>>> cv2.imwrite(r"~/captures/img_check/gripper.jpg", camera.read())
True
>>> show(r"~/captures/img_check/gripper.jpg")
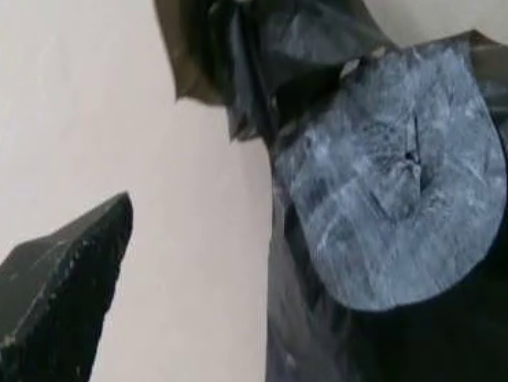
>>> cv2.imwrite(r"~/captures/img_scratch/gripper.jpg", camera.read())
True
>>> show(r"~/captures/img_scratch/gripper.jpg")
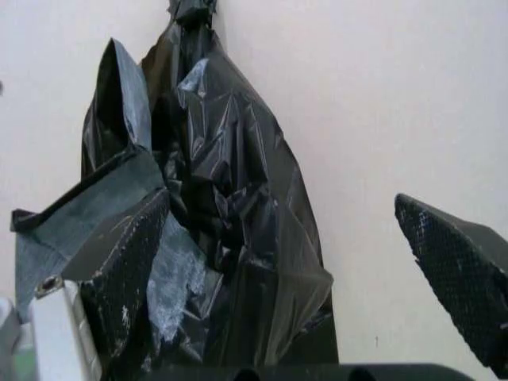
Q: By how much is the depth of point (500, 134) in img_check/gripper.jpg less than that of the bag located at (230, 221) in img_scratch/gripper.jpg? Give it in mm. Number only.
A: 83
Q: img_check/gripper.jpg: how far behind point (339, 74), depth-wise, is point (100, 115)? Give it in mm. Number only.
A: 93
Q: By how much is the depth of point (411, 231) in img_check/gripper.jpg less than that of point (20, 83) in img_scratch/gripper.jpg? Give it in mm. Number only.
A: 294
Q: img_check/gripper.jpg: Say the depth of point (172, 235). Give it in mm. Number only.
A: 255
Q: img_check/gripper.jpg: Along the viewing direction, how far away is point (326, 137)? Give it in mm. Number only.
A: 152
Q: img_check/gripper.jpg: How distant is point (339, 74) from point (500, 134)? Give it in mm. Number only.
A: 53
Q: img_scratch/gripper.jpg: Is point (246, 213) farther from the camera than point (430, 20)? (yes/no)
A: no
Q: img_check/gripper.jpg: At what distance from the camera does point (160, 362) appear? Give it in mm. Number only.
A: 291
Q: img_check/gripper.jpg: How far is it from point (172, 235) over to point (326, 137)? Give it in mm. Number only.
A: 128
